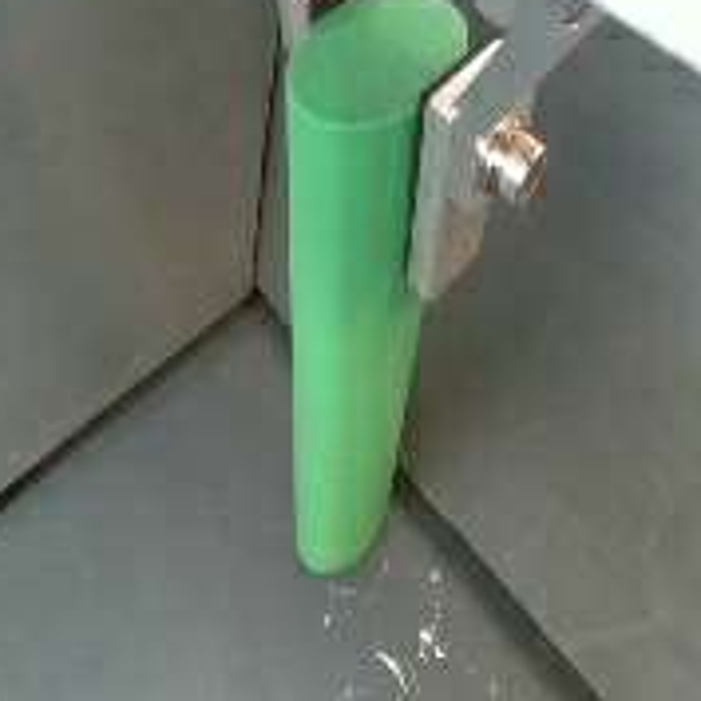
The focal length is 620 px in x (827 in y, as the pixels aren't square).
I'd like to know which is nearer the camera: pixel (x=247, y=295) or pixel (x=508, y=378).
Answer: pixel (x=508, y=378)
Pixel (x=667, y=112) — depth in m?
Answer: 0.200 m
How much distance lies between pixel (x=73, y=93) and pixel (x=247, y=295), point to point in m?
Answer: 0.098 m
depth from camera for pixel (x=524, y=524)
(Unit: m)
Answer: 0.212 m
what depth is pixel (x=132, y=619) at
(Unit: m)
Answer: 0.219 m
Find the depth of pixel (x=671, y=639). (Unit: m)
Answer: 0.188 m
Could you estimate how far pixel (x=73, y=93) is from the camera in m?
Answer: 0.242 m
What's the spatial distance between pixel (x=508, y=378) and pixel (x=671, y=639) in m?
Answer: 0.078 m
